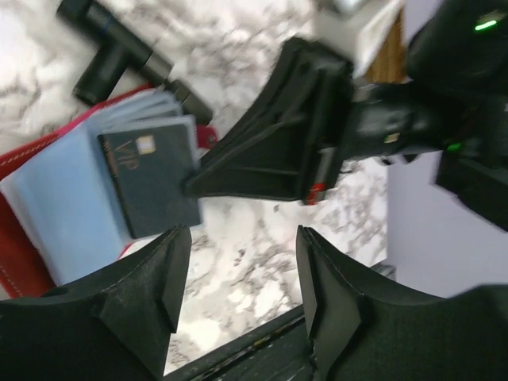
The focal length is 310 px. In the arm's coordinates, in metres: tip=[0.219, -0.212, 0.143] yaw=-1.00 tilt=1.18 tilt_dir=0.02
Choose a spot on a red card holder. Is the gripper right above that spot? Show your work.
Red card holder: at (25, 277)
Where the gripper would land: (124, 224)
Gap right in the image ≈ -0.058 m
Gap up in the image ≈ -0.027 m
Image right, in the arm's axes = (cos(yaw), sin(yaw)) = (cos(-1.00), sin(-1.00)) = (0.540, -0.841)
Image up, in the arm's axes = (-sin(yaw), cos(yaw)) = (0.841, 0.540)
Move = gap right × image right + gap up × image up = -0.058 × (0.540, -0.841) + (-0.027) × (0.841, 0.540) = (-0.054, 0.034) m
Goal = tip + move = (0.219, -0.212) + (-0.054, 0.034) = (0.165, -0.178) m
Distance to move = √((-0.054)² + 0.034²) = 0.064 m
Lined up (within 0.02 m)? 0.064 ≥ 0.02, so no
